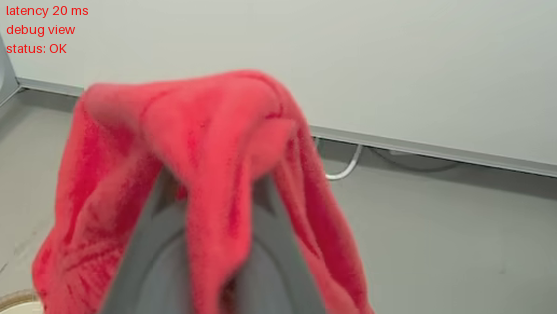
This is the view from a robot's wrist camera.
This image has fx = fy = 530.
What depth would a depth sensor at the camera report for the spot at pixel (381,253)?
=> Its depth is about 27.9 in.
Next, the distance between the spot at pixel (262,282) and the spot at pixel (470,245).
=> roughly 27.5 in
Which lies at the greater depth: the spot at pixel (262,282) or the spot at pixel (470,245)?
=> The spot at pixel (470,245), I'd say.
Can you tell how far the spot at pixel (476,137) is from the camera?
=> Roughly 28.1 in from the viewpoint.
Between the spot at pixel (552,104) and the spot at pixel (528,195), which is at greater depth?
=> That would be the spot at pixel (528,195).
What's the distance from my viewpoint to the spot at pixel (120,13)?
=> Around 28.3 in.
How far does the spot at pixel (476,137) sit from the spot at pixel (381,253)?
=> Looks like 7.6 in.
